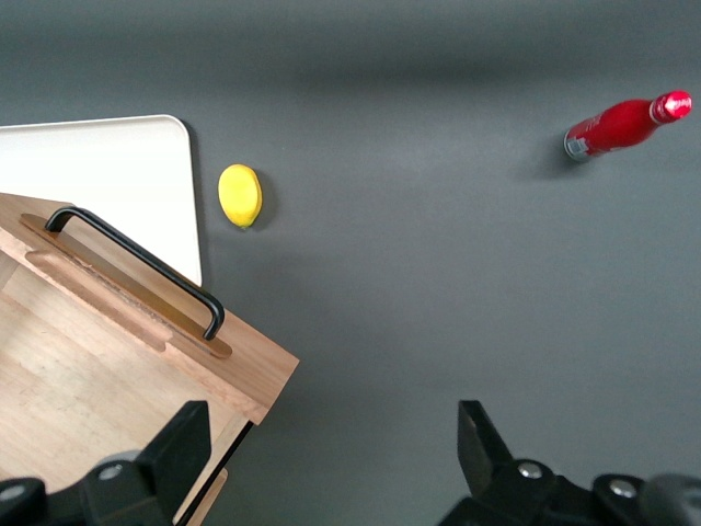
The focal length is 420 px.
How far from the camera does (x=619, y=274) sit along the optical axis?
0.603m

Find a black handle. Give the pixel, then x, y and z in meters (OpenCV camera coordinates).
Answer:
(152,261), at (-0.144, -0.001, 0.297)

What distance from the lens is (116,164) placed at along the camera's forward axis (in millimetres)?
602

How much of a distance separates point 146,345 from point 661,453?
0.735 m

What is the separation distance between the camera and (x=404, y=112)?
589mm

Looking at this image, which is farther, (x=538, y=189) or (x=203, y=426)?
(x=538, y=189)

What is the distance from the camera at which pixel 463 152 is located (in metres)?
0.592

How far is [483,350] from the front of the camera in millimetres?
618

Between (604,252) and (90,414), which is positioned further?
(604,252)

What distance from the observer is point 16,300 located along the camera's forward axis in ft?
1.132

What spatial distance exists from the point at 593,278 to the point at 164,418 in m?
0.573

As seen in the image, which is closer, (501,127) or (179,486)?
(179,486)

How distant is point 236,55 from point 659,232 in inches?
25.61

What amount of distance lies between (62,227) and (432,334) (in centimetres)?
46.8

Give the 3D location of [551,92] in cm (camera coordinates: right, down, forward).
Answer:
(27.2, -23.8, 58.2)

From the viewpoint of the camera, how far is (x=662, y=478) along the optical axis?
0.089 metres

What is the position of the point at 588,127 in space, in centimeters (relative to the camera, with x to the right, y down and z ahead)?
(29.0, -16.9, 52.1)

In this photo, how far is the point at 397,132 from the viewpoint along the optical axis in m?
0.591
